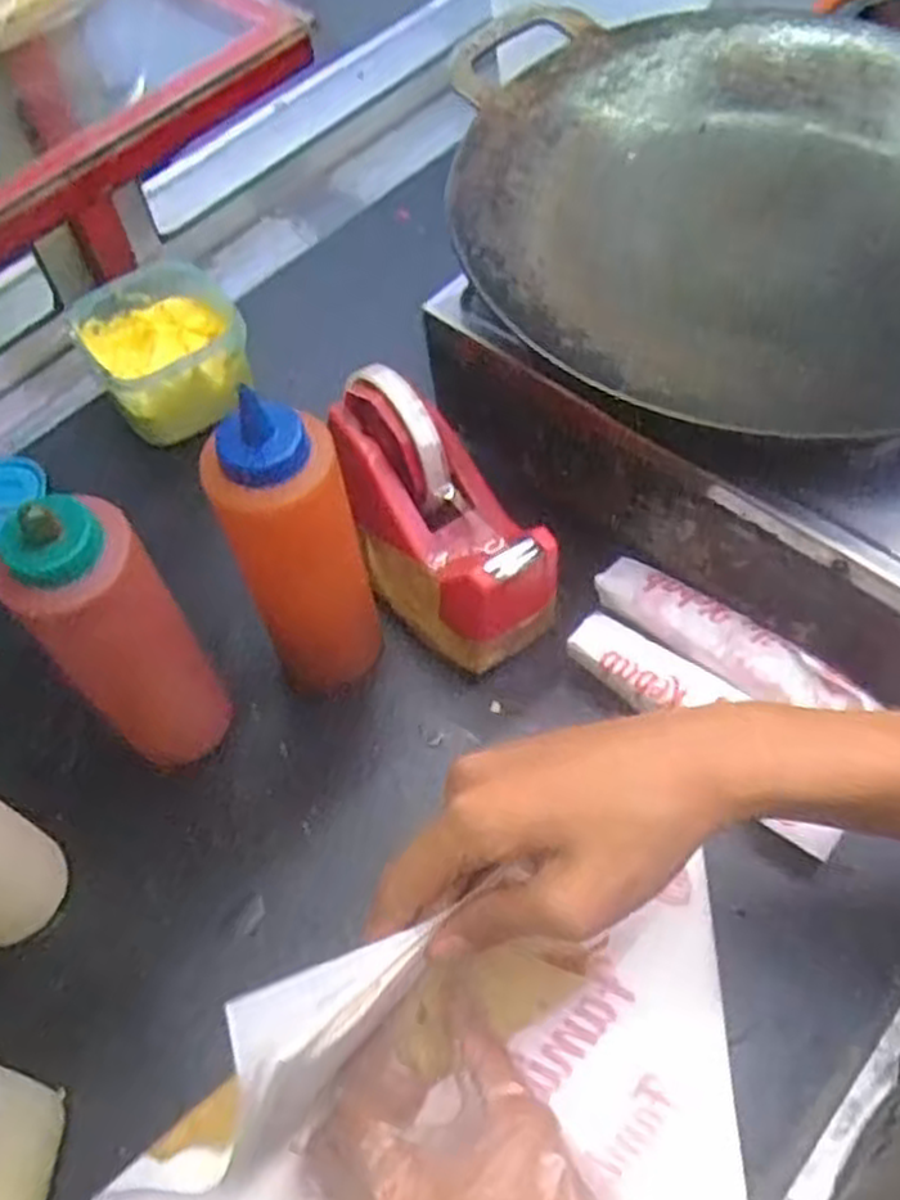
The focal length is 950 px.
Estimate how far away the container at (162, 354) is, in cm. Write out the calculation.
Opposite edges: (123, 276), (215, 424)
True size ~ 12.2 cm
Size in pixels = sqrt((215 - 123)**2 + (424 - 276)**2) = 174 px
Depth = focal length * true size / size in pixels = 950 * 12.2 / 174 = 66.6 cm
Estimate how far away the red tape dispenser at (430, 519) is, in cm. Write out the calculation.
Opposite edges: (332, 405), (543, 634)
True size ~ 17.4 cm
Size in pixels = sqrt((543 - 332)**2 + (634 - 405)**2) = 311 px
Depth = focal length * true size / size in pixels = 950 * 17.4 / 311 = 53.2 cm
